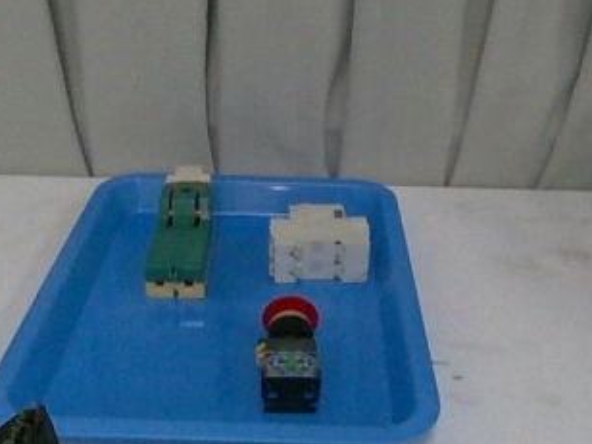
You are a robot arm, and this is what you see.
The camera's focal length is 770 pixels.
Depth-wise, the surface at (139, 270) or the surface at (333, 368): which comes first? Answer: The surface at (333, 368).
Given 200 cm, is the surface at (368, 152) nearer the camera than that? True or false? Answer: True.
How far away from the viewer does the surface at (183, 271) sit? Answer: 55.9 cm.
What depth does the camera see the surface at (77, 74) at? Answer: 67.9 cm.
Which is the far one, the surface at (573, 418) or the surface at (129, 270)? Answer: The surface at (129, 270).
